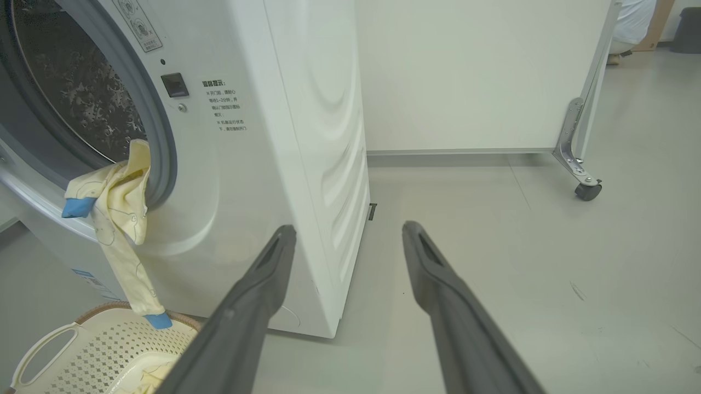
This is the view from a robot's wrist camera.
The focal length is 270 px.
How far back from the lens is the caster wheel at column 587, row 191? (in cm) 72.3
Roughly how far is the spot at pixel column 386, row 239 from the caster wheel at column 587, row 191 in the actual scene? (in cm) 56.1
Between the spot at pixel column 580, row 77 and the spot at pixel column 167, row 198, how far is it? (in cm) 100.9
how far away is the spot at pixel column 386, row 239 from the camera in this shot
(in cm) 71.5
